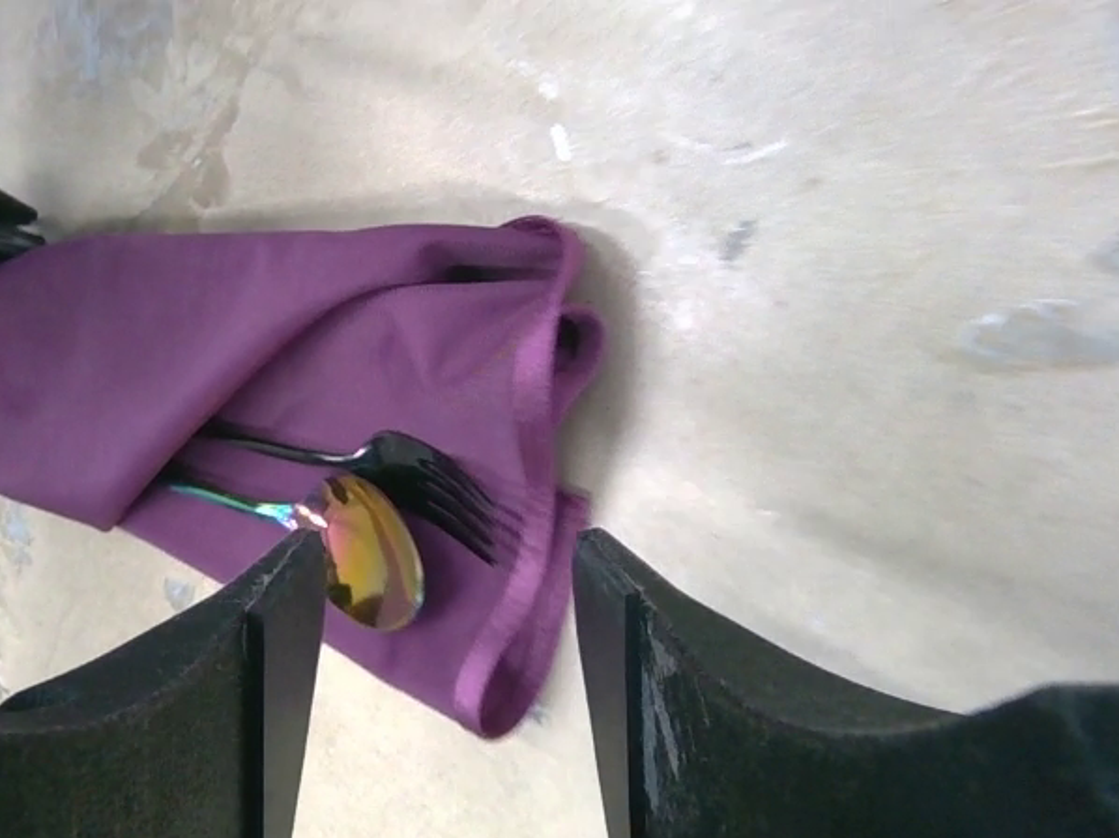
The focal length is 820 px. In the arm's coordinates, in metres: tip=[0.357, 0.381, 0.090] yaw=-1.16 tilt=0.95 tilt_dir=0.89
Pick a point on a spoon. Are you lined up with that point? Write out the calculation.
Spoon: at (373, 575)
Going straight down, the gripper lands at: (609, 497)
Error right in the picture: about -0.057 m
Error up in the picture: about -0.022 m
Picture right, in the arm's axes = (cos(yaw), sin(yaw)) = (cos(-1.16), sin(-1.16)) = (0.399, -0.917)
Picture up, in the arm's axes = (-sin(yaw), cos(yaw)) = (0.917, 0.399)
Move = error right * picture right + error up * picture up = -0.057 * (0.399, -0.917) + (-0.022) * (0.917, 0.399) = (-0.043, 0.043) m
New position = tip + move = (0.357, 0.381) + (-0.043, 0.043) = (0.314, 0.424) m
Length of the move = sqrt((-0.043)^2 + 0.043^2) = 0.061 m
Lined up (within 0.02 m)? 0.061 >= 0.02, so no
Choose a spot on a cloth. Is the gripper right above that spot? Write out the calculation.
Cloth: at (317, 335)
Going straight down, the gripper lands at: (609, 497)
Error right in the picture: about -0.088 m
Error up in the picture: about 0.044 m
Picture right, in the arm's axes = (cos(yaw), sin(yaw)) = (cos(-1.16), sin(-1.16)) = (0.399, -0.917)
Picture up, in the arm's axes = (-sin(yaw), cos(yaw)) = (0.917, 0.399)
Move = error right * picture right + error up * picture up = -0.088 * (0.399, -0.917) + 0.044 * (0.917, 0.399) = (0.005, 0.098) m
New position = tip + move = (0.357, 0.381) + (0.005, 0.098) = (0.362, 0.479) m
Length of the move = sqrt(0.005^2 + 0.098^2) = 0.098 m
Lined up (within 0.02 m)? 0.098 >= 0.02, so no
